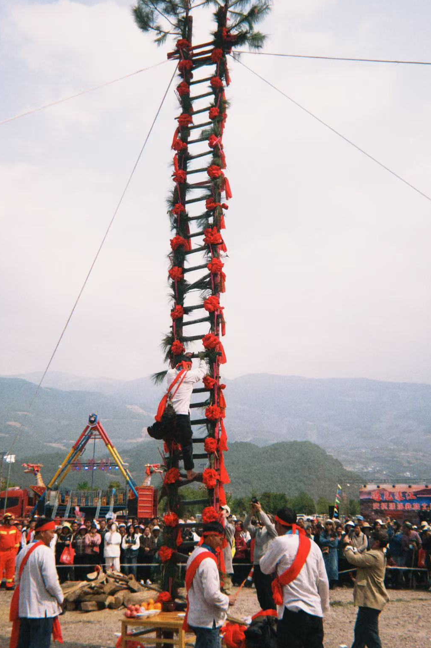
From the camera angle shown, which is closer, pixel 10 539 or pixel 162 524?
pixel 162 524

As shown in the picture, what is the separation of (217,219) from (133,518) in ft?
74.1

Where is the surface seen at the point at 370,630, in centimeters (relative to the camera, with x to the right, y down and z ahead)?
(190, 376, 755)

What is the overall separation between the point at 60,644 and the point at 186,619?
14.9 ft

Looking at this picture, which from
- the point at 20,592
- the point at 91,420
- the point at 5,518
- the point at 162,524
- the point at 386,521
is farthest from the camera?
the point at 91,420

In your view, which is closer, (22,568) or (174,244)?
(22,568)

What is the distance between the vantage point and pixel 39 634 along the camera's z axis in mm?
6869

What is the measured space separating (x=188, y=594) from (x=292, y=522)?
128 cm

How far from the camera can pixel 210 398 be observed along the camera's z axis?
9.49 metres

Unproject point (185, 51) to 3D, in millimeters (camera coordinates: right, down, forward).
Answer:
(-569, -5120, 11112)

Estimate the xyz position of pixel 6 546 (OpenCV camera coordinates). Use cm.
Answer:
(-554, 589, 1604)

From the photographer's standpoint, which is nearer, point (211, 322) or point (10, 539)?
point (211, 322)

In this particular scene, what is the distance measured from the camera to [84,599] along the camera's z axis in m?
13.2

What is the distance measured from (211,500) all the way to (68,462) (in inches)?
1490

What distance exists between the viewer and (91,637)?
33.3 feet

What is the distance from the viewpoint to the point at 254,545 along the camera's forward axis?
10.3 m

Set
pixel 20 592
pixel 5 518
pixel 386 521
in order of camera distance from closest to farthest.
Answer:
pixel 20 592
pixel 5 518
pixel 386 521

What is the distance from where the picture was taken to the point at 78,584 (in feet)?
45.1

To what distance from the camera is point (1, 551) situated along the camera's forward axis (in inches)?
636

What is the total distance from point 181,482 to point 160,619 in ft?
6.60

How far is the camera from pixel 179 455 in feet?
30.8

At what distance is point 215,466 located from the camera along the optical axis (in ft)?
30.6

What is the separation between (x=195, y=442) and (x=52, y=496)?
37.3 metres
